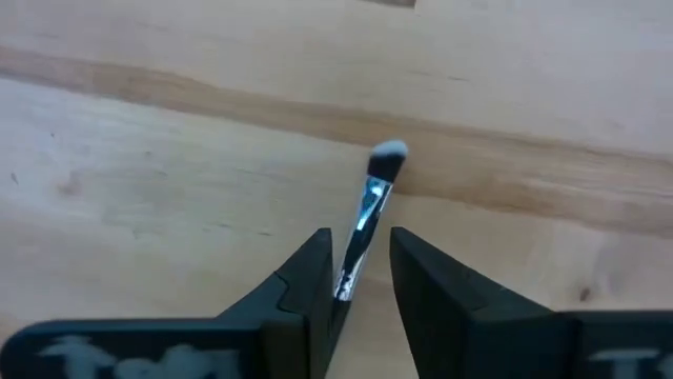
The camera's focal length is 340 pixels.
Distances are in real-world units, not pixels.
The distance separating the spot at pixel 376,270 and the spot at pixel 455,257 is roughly 2.7 centimeters.
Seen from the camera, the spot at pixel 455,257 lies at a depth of 11.6 centimeters.
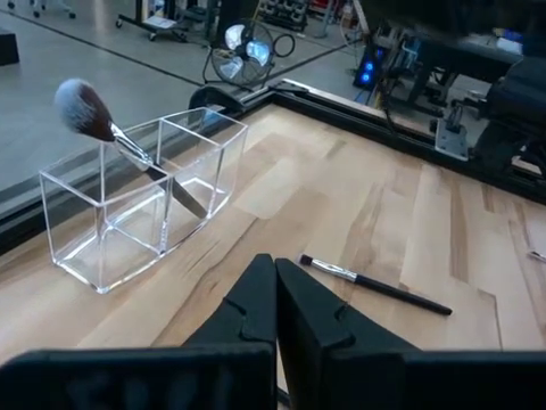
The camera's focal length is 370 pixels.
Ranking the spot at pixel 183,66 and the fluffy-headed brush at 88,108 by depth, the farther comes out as the spot at pixel 183,66.
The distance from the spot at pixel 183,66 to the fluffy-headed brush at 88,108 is 330.8 centimeters.
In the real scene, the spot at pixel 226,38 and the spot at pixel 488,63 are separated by 260.0 centimeters, point to point.
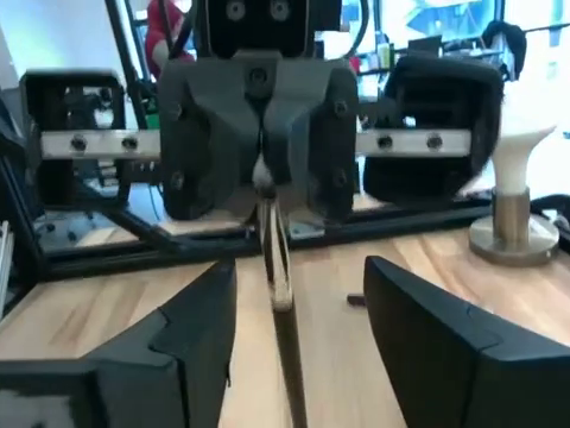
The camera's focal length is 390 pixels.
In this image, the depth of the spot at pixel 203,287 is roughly 8.4 centimeters.
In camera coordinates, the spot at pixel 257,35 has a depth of 16.5 centimeters.
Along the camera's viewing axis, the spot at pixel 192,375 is 6.4 centimeters out.
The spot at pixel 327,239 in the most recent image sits 56.4 centimeters from the camera.
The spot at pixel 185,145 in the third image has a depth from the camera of 13.6 centimeters.
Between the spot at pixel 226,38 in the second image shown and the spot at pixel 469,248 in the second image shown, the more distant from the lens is the spot at pixel 226,38 in the second image shown.
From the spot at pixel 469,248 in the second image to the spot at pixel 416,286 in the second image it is 11.5 centimeters.
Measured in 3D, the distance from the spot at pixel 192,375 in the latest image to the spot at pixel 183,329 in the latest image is 0.7 centimeters.
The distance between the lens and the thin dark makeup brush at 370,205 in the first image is 11.4 centimeters.
